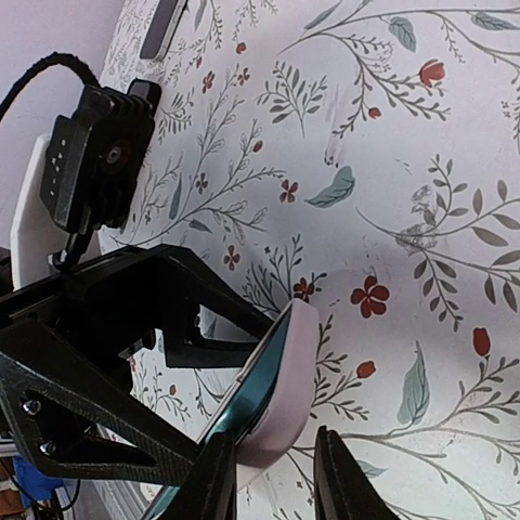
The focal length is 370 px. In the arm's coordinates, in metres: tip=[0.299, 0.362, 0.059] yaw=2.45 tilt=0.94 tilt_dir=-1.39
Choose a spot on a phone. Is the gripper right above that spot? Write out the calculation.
Phone: at (161, 35)
Going straight down, the gripper lands at: (275, 447)
Offset right in the image ~ -0.205 m
Offset up in the image ~ 0.295 m
Image right, in the arm's axes = (cos(yaw), sin(yaw)) = (cos(2.45), sin(2.45)) = (-0.770, 0.638)
Image up, in the arm's axes = (-sin(yaw), cos(yaw)) = (-0.638, -0.770)
Move = offset right * image right + offset up * image up = -0.205 * (-0.770, 0.638) + 0.295 * (-0.638, -0.770) = (-0.030, -0.358) m
Target = tip + move = (0.299, 0.362) + (-0.030, -0.358) = (0.269, 0.004) m
Length of the move = sqrt((-0.030)**2 + (-0.358)**2) = 0.359 m
Lined up (within 0.02 m)? 0.359 >= 0.02, so no
